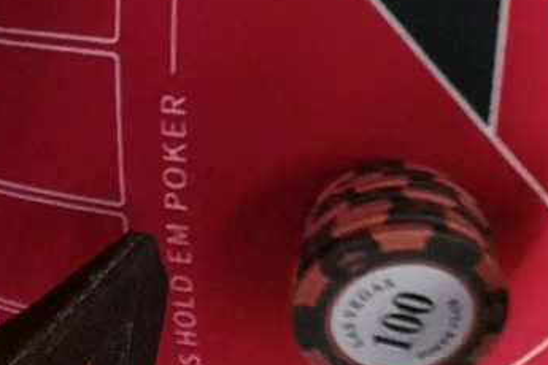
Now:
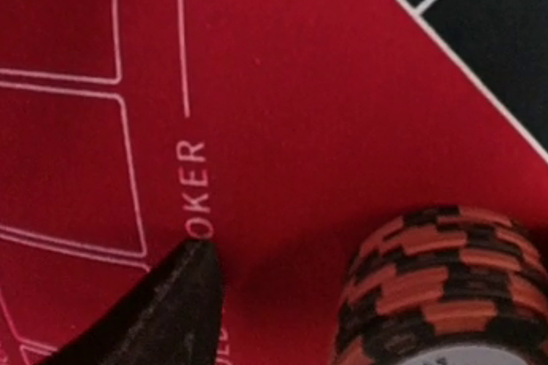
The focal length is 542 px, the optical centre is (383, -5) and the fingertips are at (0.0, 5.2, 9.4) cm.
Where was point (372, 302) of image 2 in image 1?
[328, 230]
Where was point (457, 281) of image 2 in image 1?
[400, 209]
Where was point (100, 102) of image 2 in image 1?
[97, 59]
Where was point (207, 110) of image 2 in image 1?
[190, 68]
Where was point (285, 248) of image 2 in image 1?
[250, 195]
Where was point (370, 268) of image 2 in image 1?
[327, 207]
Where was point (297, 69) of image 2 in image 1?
[269, 33]
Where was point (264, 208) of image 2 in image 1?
[234, 157]
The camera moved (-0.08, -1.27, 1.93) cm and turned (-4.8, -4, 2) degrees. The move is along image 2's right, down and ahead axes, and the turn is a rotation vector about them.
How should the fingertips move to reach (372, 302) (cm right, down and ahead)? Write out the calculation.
Same point in image 1: (328, 230)
Lens distortion: too large to triangulate
Estimated depth ~ 7.6 cm
Right of the camera ~ -0.2 cm
Down from the camera ~ 4.8 cm
From the fingertips = (right, down, depth) - fingertips = (-0.2, 4.8, 7.6) - (0.0, 5.2, 9.4) = (-0.2, -0.4, -1.8) cm
Would closing now pinch that exact spot? maybe
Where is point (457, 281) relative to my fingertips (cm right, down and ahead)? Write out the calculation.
Same point in image 1: (400, 209)
Lens distortion: too large to triangulate
Estimated depth ~ 7.5 cm
Right of the camera ~ 1.1 cm
Down from the camera ~ 4.4 cm
From the fingertips = (right, down, depth) - fingertips = (1.1, 4.4, 7.5) - (0.0, 5.2, 9.4) = (1.1, -0.8, -1.9) cm
Would closing now pinch that exact spot? maybe
